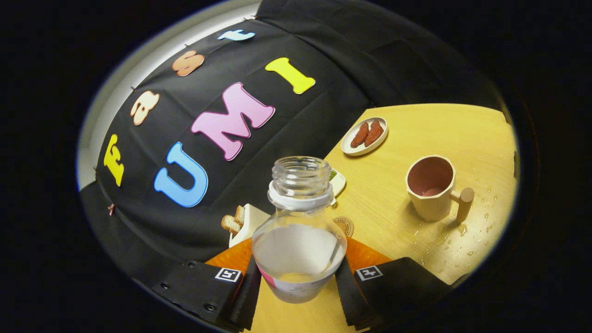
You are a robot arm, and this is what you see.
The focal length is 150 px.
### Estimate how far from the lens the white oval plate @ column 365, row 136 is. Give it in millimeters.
I'd estimate 520 mm.

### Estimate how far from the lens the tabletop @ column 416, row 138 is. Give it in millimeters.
I'd estimate 333 mm.

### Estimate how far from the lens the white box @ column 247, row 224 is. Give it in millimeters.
I'd estimate 355 mm.

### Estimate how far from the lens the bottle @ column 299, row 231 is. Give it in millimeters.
I'd estimate 78 mm.

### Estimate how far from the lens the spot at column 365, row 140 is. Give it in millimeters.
I'd estimate 506 mm.

